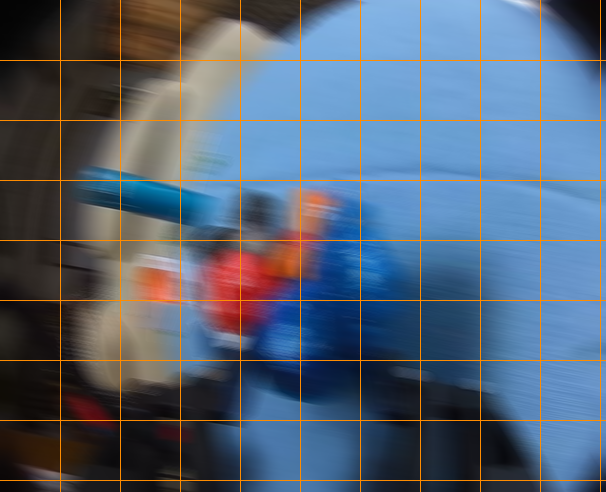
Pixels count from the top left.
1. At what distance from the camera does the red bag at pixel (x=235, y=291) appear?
approximately 144 mm
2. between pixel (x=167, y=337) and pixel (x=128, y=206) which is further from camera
pixel (x=167, y=337)
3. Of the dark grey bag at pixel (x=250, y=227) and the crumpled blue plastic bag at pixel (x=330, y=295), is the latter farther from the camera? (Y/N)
N
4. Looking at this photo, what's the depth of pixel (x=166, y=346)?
approximately 633 mm
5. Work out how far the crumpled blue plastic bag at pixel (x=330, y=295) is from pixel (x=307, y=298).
approximately 13 mm
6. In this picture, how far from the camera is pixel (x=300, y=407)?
approximately 169 mm
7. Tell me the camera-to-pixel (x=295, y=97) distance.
approximately 244 mm
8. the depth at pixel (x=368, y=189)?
approximately 156 mm
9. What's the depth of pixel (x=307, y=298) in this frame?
approximately 104 mm
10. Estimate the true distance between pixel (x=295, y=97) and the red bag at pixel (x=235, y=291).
approximately 259 mm
